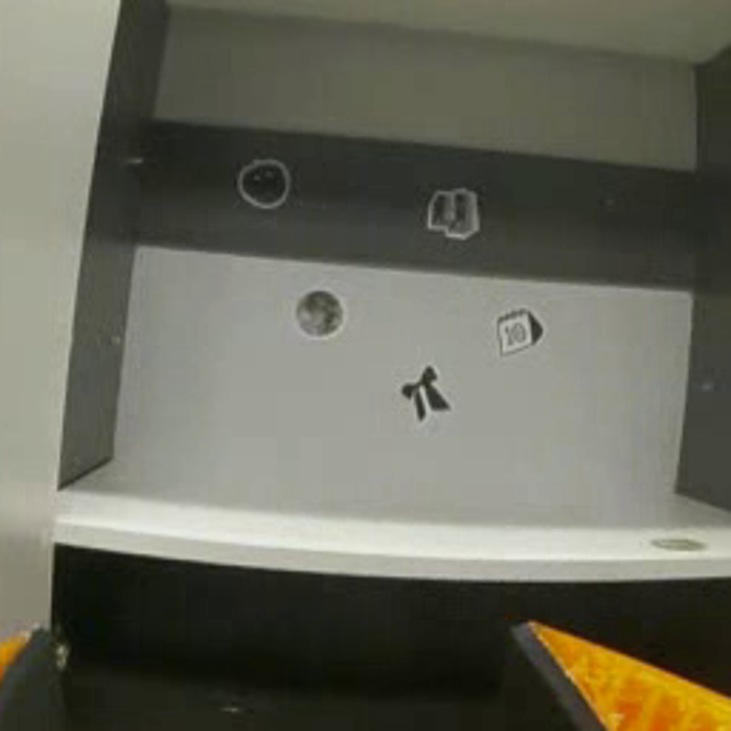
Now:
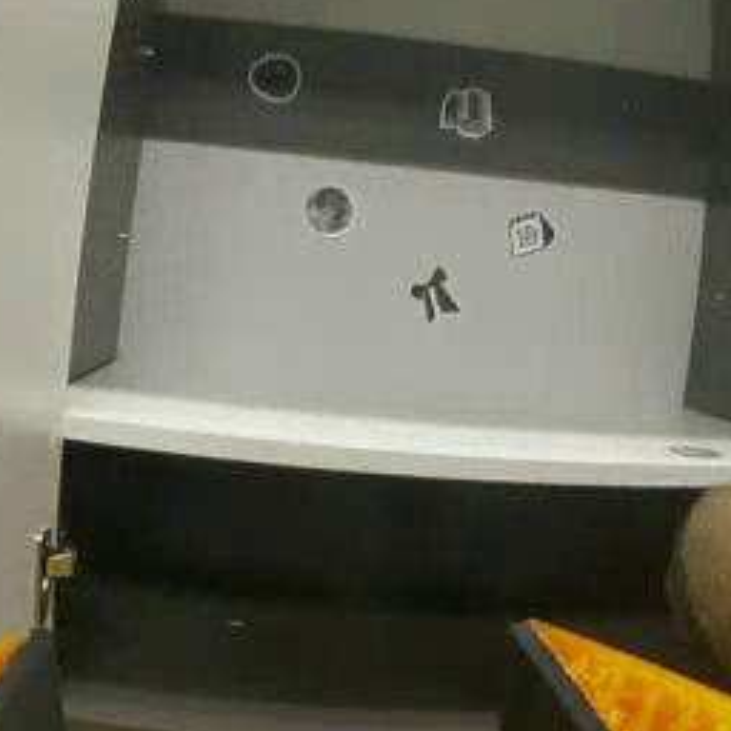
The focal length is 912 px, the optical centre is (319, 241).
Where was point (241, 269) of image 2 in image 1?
[233, 374]
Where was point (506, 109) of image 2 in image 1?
[493, 209]
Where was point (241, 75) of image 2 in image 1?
[230, 181]
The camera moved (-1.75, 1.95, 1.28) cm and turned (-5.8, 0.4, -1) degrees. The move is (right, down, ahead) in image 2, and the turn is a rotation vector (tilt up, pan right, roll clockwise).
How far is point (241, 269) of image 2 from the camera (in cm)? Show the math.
In image 1: (233, 374)
Lens distortion: too large to triangulate
Depth by eye ≈ 87.9 cm
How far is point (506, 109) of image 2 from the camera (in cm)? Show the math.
In image 1: (493, 209)
Lens distortion: too large to triangulate
Depth by eye ≈ 88.3 cm
